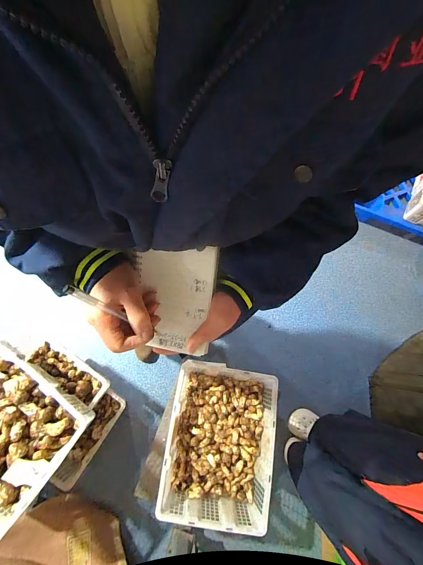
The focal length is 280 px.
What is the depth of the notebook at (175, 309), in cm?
37.1
